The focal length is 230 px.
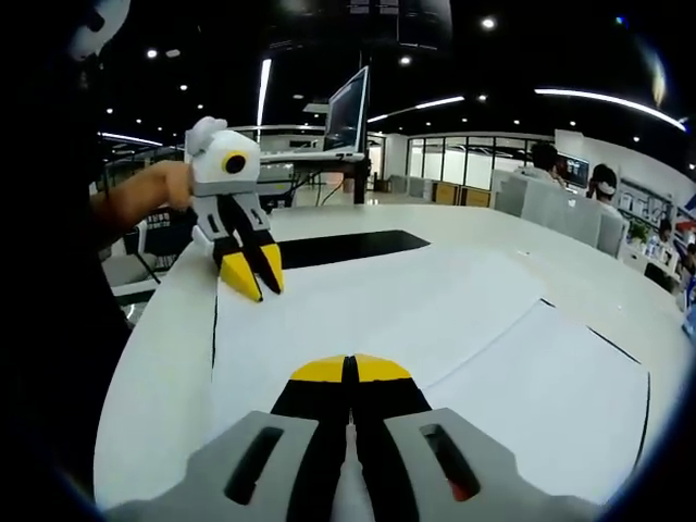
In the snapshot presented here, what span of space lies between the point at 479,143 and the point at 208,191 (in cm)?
610.1

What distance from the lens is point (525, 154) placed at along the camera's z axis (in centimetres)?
378.9

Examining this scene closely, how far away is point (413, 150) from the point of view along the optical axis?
16.809ft

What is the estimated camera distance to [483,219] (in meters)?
0.652

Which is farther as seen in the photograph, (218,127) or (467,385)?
(218,127)

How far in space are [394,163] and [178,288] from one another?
564.4 cm

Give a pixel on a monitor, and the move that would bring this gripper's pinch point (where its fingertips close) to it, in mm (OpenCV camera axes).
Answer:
(348, 109), offset (-13, -459, 402)

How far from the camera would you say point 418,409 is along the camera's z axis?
0.060m

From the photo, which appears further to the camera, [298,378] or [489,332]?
[489,332]

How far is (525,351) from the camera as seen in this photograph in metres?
0.126

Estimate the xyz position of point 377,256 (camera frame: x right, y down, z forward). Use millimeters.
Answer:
(38, -2, 301)

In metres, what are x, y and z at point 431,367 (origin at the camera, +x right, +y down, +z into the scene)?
(0.051, 0.068, 0.125)

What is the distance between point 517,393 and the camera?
9.3 centimetres

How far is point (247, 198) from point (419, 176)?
5.685m

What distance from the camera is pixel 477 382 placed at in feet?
0.357

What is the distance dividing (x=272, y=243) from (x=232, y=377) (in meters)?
0.144

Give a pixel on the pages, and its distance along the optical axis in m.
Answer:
[435,315], 0.175 m

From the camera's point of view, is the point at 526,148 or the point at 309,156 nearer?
the point at 309,156

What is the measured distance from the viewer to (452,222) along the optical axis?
1.822 feet
